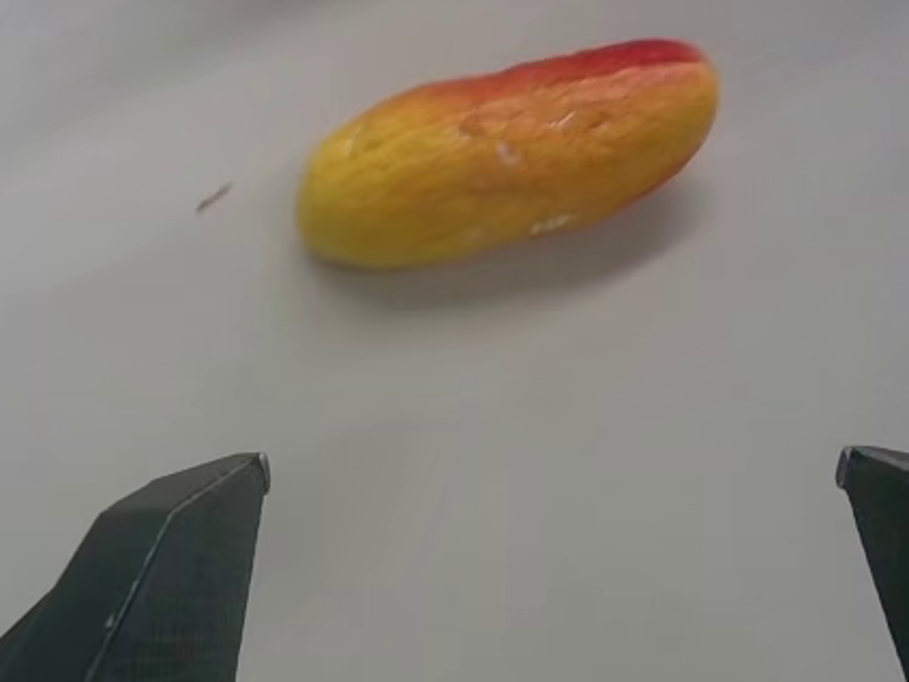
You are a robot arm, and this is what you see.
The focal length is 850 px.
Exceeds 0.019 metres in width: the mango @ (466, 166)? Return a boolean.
true
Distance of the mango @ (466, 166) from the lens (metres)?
about 0.20 metres
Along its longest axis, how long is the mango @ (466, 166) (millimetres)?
about 103 millimetres
